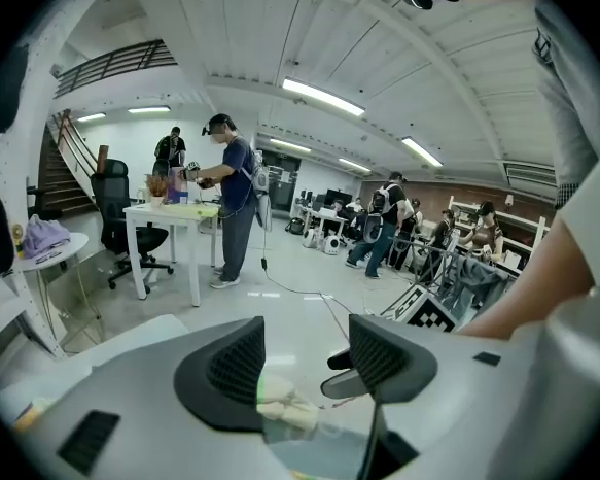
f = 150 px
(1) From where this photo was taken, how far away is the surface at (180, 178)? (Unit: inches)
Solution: 41.4 inches.
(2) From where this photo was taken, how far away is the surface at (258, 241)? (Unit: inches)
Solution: 118.1 inches.
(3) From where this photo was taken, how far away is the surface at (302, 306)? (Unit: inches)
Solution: 56.9 inches.
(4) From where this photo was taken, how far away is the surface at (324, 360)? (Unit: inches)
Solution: 35.8 inches.
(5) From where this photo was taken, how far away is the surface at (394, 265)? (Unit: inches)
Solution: 125.8 inches.
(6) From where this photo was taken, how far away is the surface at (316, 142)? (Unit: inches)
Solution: 168.0 inches.
